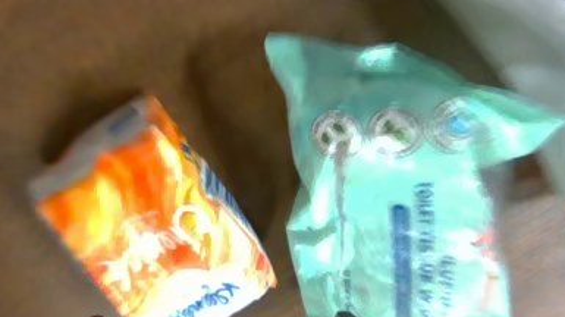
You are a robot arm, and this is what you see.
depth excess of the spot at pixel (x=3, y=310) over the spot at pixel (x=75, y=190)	3.7 centimeters
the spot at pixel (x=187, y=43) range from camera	14.9 centimeters
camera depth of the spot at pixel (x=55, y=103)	14.7 centimeters
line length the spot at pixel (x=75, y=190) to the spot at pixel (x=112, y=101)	3.3 centimeters
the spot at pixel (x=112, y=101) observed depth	15.1 centimeters
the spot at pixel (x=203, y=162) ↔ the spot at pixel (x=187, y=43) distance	3.8 centimeters
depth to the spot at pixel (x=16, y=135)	14.8 centimeters
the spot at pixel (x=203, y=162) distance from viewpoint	14.9 centimeters
